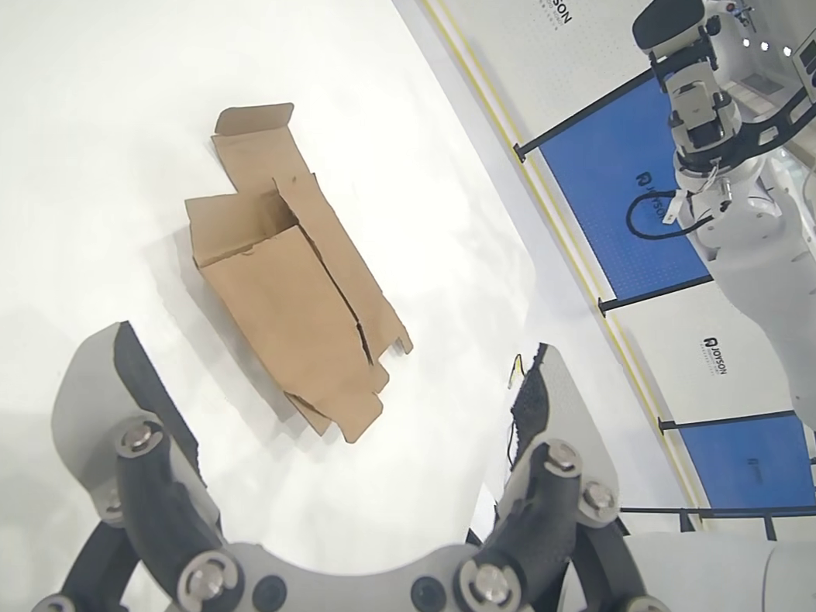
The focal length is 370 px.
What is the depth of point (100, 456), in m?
0.076
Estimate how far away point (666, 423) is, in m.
3.288
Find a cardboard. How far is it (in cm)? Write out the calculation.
Position in the image: (273, 249)
Opposite edges: (215, 129), (366, 427)
Apparent size = √((366 − 215)² + (427 − 129)²) = 334 px
Physical size ≈ 22.5 cm
Distance from the camera = focal length × physical size ÷ apparent size = 370 × 22.5 ÷ 334 = 24.9 cm
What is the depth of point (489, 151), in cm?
234.2
